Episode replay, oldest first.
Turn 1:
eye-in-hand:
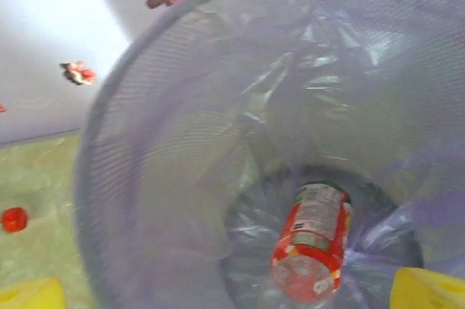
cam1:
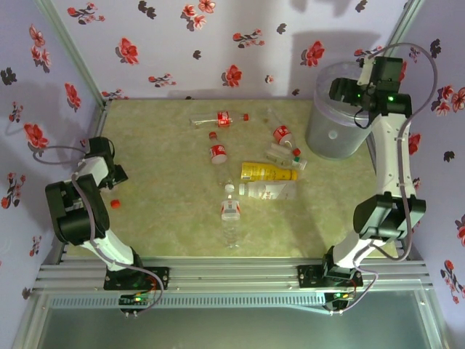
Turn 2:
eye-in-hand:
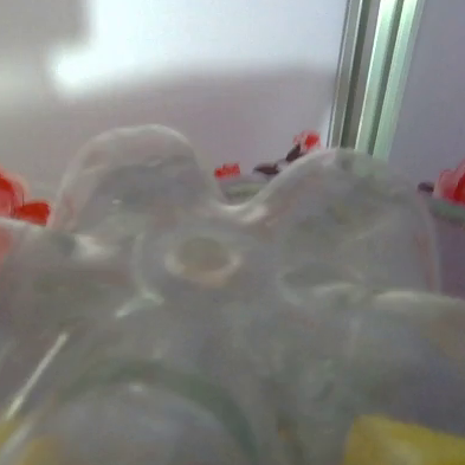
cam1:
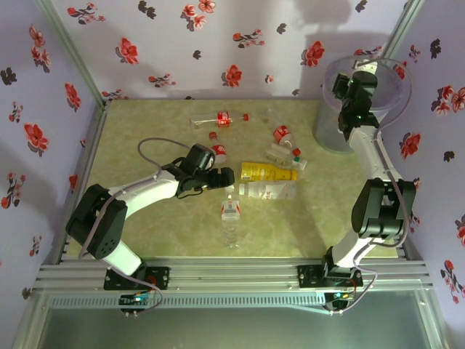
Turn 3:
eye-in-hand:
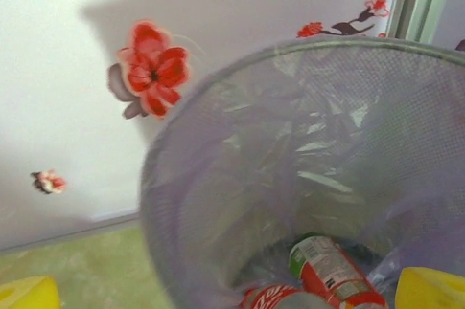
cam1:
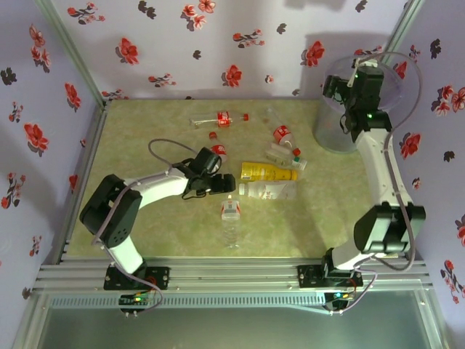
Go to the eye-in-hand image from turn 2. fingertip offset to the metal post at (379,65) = Right: 134 millimetres, then up: 58 millimetres, then forward: 279 millimetres
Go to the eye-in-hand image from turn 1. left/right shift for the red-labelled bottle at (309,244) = Right: 72 millimetres
